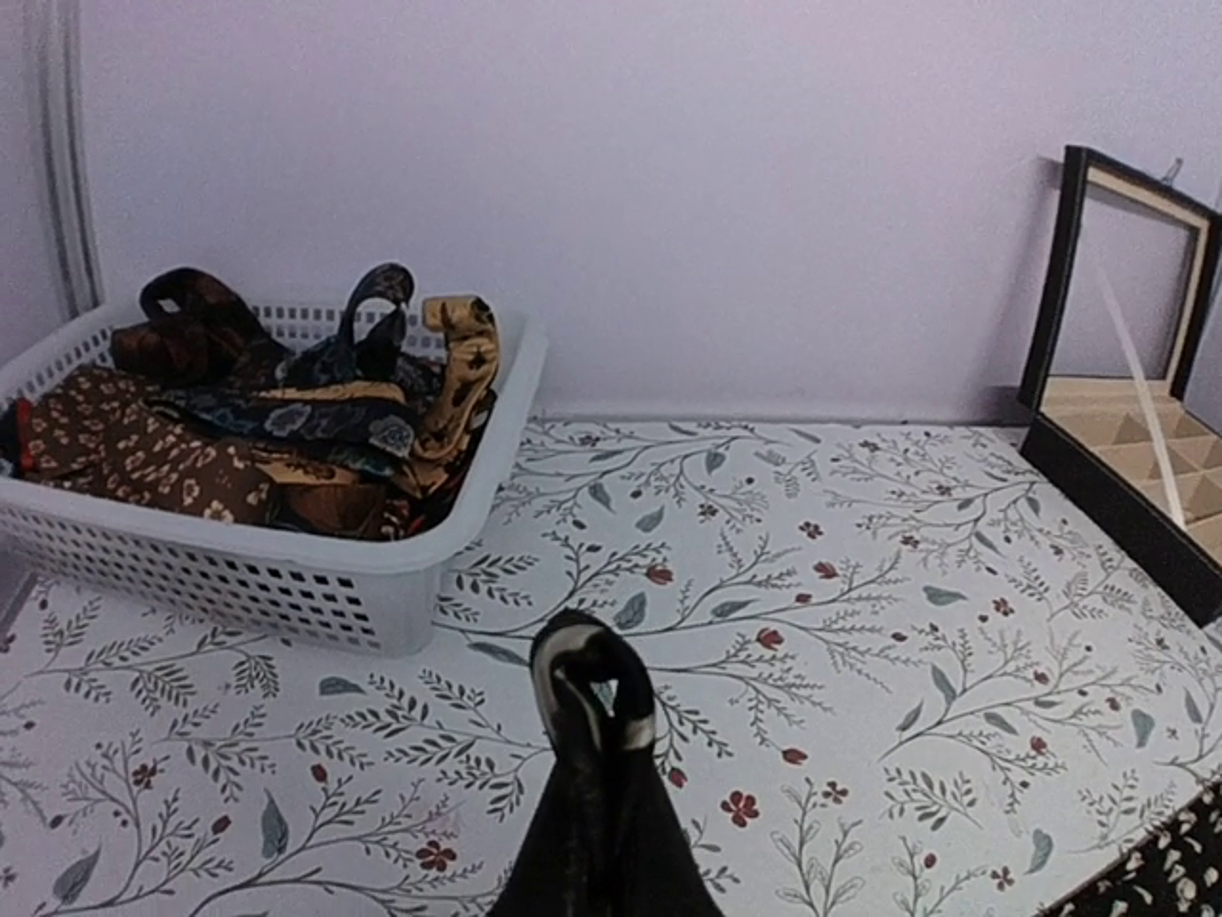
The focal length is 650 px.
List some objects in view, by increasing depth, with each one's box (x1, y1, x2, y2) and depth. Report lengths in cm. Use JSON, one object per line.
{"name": "white plastic laundry basket", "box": [0, 306, 548, 655], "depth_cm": 24.5}
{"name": "brown floral fabric", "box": [29, 367, 271, 523], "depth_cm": 30.6}

